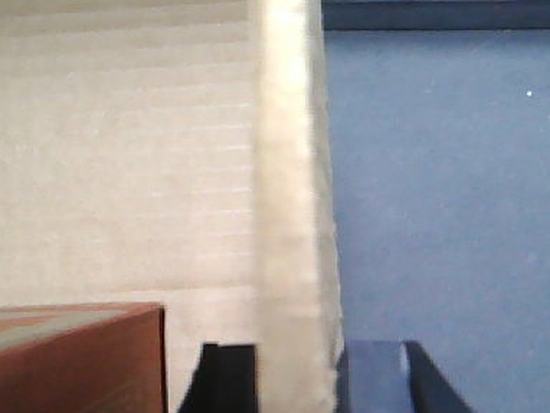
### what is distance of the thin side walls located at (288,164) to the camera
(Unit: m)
Around 0.082 m.

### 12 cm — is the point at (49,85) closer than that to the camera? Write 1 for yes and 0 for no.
0

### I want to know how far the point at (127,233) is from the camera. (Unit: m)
Approximately 0.271 m.

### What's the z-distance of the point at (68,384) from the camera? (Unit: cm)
It's 17.3 cm away.

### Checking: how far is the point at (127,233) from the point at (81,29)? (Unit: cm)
Looks like 8.3 cm.

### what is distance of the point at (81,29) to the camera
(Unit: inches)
The point at (81,29) sits about 11.1 in away.

